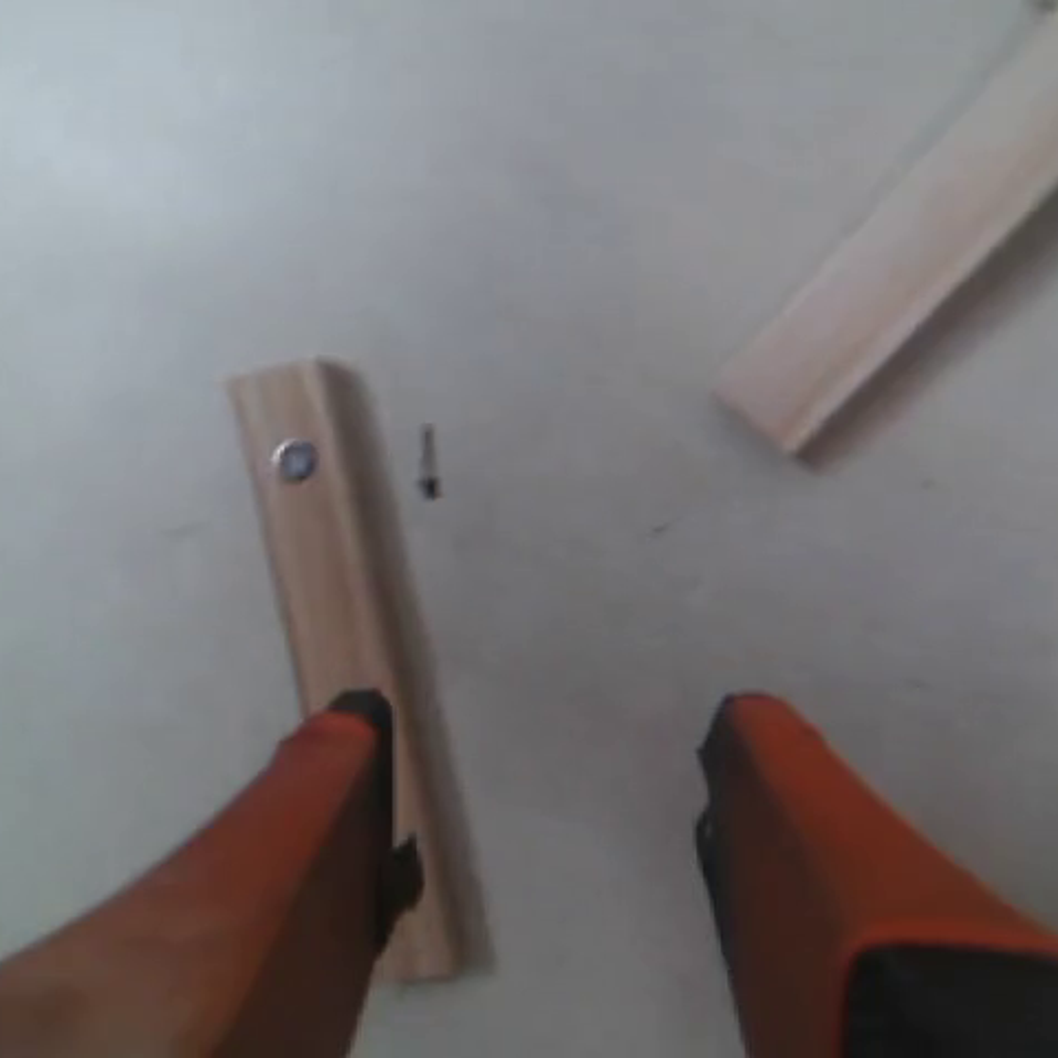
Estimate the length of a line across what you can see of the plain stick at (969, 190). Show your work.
Actual size ≈ 1.9 cm
Opposite edges: (928, 149), (1013, 233)
Size in the image = √((1013 − 928)² + (233 − 149)²) = 120 px
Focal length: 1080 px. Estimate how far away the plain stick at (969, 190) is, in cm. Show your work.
Distance from the camera = focal length × actual size ÷ size in the image = 1080 × 1.9 ÷ 120 = 17.1 cm
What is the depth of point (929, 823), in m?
0.18
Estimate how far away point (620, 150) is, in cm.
18.6
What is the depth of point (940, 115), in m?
0.18
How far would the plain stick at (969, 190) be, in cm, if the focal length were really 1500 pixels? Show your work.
Distance from the camera = focal length × actual size ÷ size in the image = 1500 × 1.9 ÷ 120 = 23.8 cm
